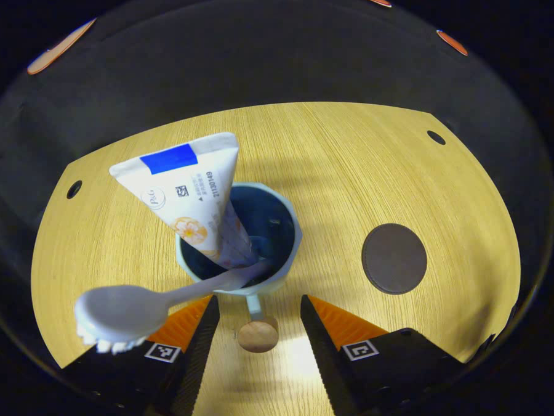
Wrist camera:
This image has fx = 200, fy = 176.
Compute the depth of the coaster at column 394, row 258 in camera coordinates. Approximately 8.6 inches.
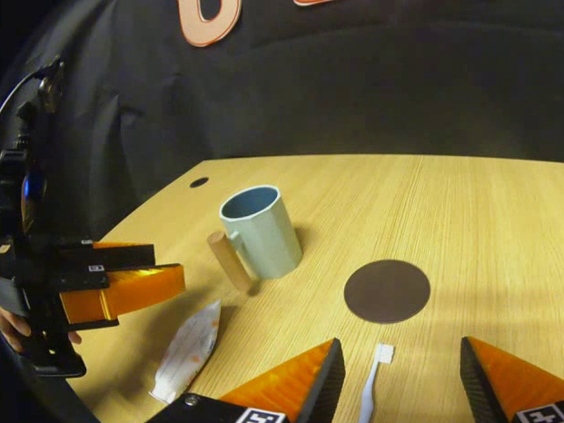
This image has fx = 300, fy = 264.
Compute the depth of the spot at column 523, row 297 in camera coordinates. Approximately 7.9 inches.
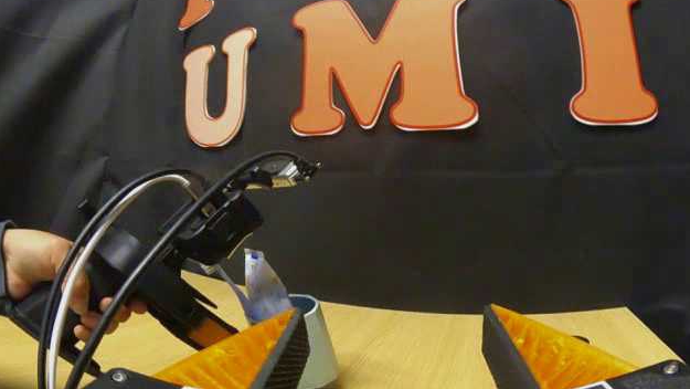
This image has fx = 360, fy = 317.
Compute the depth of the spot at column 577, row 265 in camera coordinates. Approximately 18.8 inches.
